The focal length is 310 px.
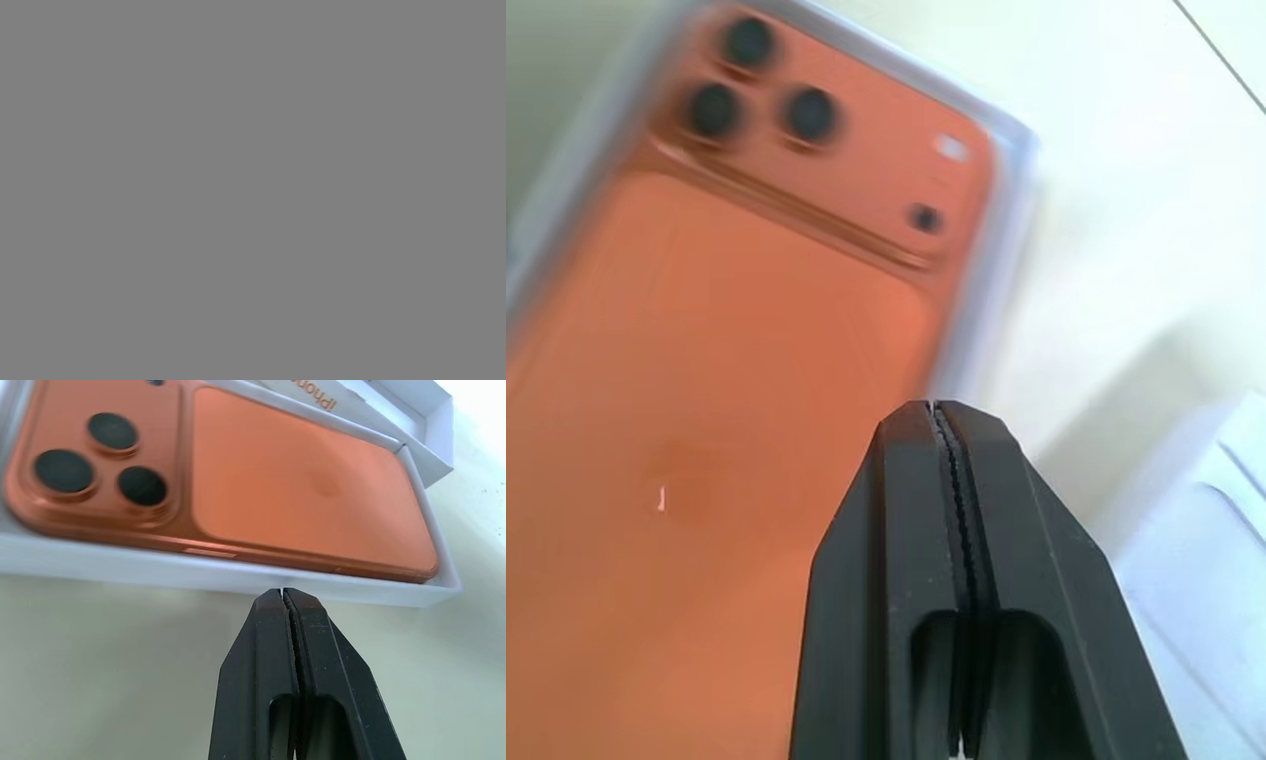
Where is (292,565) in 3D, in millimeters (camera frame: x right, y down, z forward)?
(13, -2, 101)

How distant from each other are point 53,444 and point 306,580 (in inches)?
3.16

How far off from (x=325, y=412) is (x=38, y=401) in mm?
113

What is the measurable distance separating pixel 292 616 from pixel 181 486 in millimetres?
50

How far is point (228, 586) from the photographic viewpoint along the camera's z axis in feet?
0.332

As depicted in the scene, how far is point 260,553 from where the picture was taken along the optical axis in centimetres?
9.4

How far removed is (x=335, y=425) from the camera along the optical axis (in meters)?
0.143

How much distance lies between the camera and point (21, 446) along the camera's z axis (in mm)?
76

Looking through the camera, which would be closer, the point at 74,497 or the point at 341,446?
the point at 74,497

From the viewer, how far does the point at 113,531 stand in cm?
8.0

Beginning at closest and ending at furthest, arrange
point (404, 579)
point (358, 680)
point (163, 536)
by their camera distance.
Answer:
point (358, 680)
point (163, 536)
point (404, 579)

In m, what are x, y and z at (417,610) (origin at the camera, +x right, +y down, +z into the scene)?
(0.074, 0.018, 0.139)

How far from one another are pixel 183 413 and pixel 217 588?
60mm

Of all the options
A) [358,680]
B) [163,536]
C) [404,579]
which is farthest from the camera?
[404,579]

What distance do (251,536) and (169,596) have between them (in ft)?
0.108

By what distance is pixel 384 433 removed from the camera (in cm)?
15.9

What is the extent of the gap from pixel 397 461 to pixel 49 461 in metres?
0.145

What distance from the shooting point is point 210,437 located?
0.105 meters

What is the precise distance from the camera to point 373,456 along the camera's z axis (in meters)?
0.144

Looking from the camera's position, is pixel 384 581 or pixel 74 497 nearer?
pixel 74 497

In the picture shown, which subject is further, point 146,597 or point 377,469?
point 377,469

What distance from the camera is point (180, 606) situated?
10.0 centimetres

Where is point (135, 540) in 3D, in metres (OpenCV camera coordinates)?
(-0.031, -0.008, 0.083)
